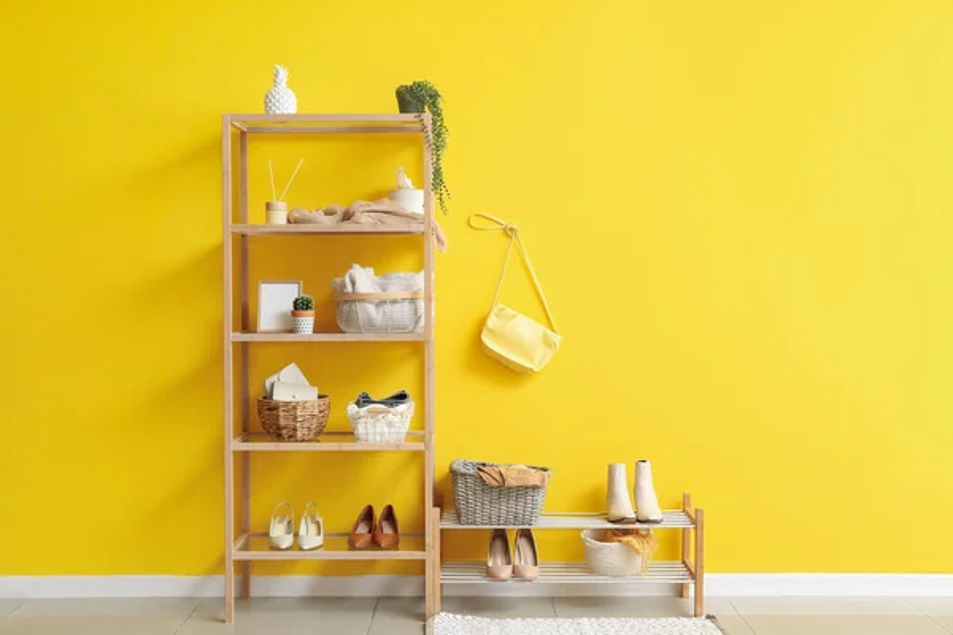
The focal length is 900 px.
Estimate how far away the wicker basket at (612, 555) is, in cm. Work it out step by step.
Opposite edges: (584, 558), (643, 558)
Actual span parallel to the image plane ~ 20.6 cm
Apparent span = 643 - 584 = 59 px
Distance = focal length * actual span / apparent span = 900 * 20.6 / 59 = 314.2 cm
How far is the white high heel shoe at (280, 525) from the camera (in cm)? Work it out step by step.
Opposite edges: (281, 501), (281, 550)
Actual span parallel to the image plane ~ 17.5 cm
Apparent span = 550 - 501 = 49 px
Distance = focal length * actual span / apparent span = 900 * 17.5 / 49 = 321.4 cm
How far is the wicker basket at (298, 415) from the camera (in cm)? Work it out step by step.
Opposite edges: (258, 416), (329, 414)
Actual span parallel to the image plane ~ 25.1 cm
Apparent span = sqrt((329 - 258)**2 + (416 - 414)**2) = 71 px
Distance = focal length * actual span / apparent span = 900 * 25.1 / 71 = 318.2 cm
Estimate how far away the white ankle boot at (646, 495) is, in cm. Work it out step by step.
Opposite edges: (638, 460), (651, 522)
Actual span parallel to the image plane ~ 23.0 cm
Apparent span = sqrt((651 - 638)**2 + (522 - 460)**2) = 63 px
Distance = focal length * actual span / apparent span = 900 * 23.0 / 63 = 328.6 cm
